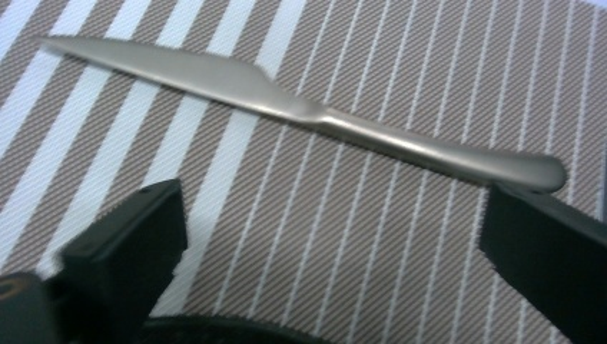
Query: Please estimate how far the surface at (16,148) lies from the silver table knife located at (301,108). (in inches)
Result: I'd say 5 inches.
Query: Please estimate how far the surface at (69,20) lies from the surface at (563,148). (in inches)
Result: I'd say 9 inches.
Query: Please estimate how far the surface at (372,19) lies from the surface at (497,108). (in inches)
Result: I'd say 3 inches.
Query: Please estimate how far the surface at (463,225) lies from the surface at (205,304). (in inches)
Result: I'd say 4 inches.
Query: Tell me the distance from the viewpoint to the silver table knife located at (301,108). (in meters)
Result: Its depth is about 0.13 meters.
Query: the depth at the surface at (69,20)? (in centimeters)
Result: 14 centimeters, roughly.
